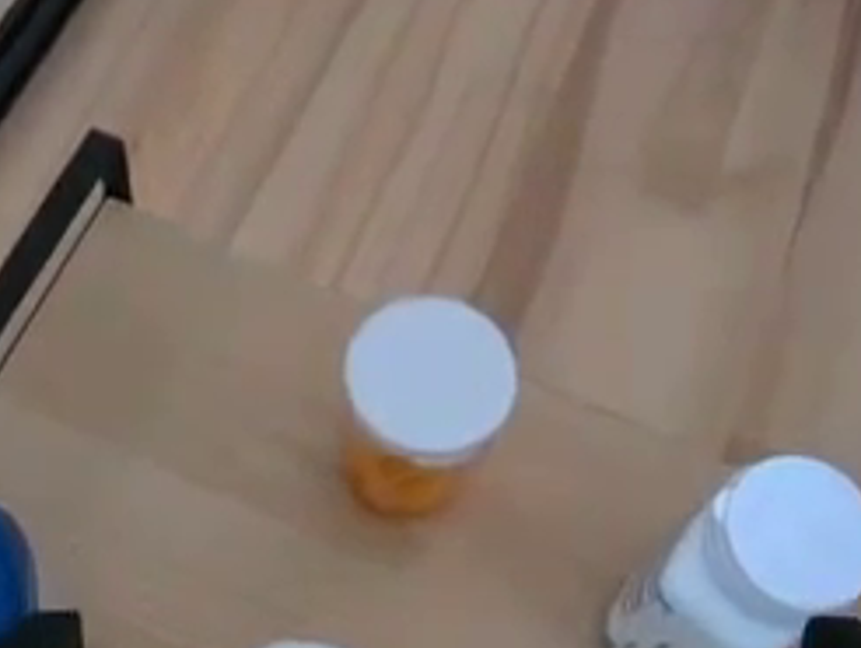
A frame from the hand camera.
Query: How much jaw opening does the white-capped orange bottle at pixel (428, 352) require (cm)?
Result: 4.2 centimeters
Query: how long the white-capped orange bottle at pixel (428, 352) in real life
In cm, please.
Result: 6.2 centimeters
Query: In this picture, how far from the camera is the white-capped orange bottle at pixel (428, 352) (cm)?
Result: 30.0 centimeters
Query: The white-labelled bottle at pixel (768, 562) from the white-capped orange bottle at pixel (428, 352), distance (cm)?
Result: 10.1 centimeters
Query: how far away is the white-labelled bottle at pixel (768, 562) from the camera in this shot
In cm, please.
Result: 27.6 centimeters
